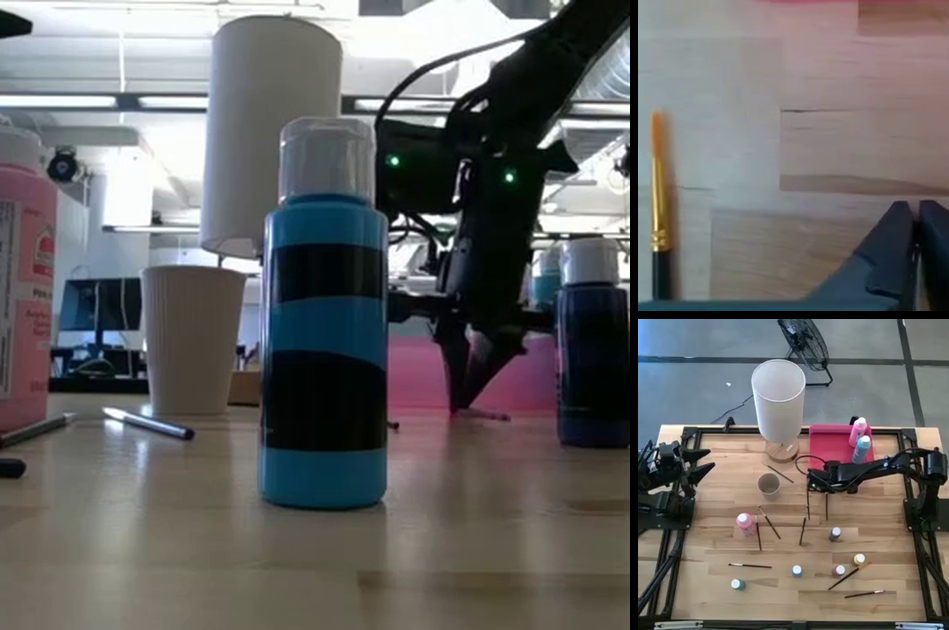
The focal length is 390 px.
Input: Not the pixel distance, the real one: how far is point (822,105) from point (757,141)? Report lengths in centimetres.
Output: 2
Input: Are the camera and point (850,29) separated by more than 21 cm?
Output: no
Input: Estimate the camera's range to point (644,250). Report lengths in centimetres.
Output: 14
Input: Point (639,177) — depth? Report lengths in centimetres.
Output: 14
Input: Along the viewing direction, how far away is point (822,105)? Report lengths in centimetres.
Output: 12
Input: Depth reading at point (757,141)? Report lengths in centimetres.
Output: 12
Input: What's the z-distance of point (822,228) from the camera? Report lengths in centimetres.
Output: 12
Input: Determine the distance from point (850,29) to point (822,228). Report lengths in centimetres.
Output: 6
